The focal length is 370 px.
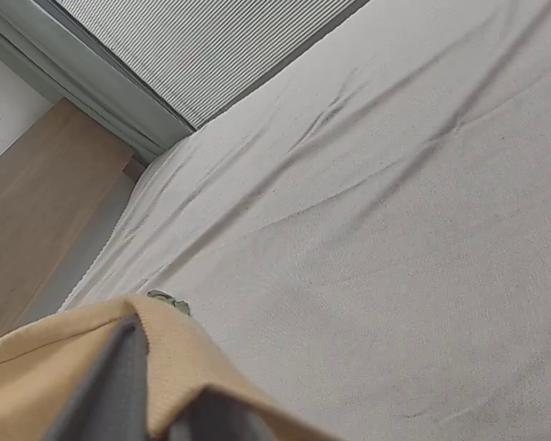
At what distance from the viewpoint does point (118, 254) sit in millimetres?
1033

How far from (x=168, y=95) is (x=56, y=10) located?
0.598 meters

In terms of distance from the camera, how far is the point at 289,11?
112.4cm

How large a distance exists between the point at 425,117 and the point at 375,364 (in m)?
0.326

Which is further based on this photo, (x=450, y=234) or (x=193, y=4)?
(x=193, y=4)

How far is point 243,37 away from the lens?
120.5 cm

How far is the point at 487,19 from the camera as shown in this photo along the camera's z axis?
51.4 centimetres

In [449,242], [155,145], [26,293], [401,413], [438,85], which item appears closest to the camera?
[401,413]

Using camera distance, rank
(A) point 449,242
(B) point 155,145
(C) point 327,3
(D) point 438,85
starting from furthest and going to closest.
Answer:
(B) point 155,145 > (C) point 327,3 > (D) point 438,85 > (A) point 449,242

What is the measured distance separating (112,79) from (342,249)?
3.718 feet

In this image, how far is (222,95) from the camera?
137.5cm

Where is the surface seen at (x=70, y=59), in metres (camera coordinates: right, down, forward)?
(-0.735, -0.573, 1.123)

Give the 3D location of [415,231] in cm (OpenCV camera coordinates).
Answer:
(15.3, 1.5, 42.2)

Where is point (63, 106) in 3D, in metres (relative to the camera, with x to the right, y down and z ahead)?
(-0.849, -0.441, 1.285)

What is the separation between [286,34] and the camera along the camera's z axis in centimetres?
118.2

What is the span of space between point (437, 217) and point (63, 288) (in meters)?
1.121

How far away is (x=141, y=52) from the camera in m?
1.279

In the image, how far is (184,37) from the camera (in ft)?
4.004

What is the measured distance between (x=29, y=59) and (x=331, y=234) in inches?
52.85

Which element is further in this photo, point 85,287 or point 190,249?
point 85,287

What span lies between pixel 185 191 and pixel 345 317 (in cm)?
69.3

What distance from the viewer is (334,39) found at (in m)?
0.934

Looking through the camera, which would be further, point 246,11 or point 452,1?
point 246,11
